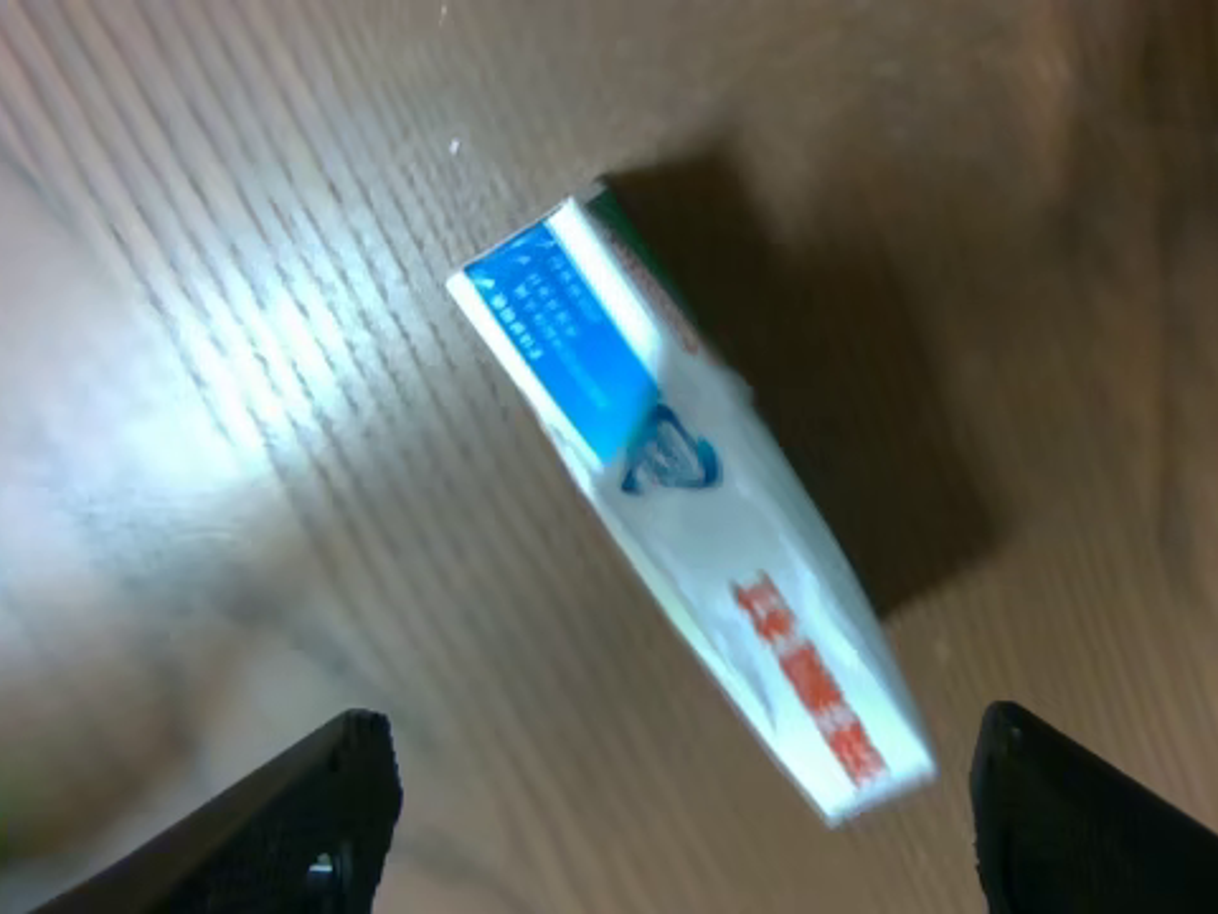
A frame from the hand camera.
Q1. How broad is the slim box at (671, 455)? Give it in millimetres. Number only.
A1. 30

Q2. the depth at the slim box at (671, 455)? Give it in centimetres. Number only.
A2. 13

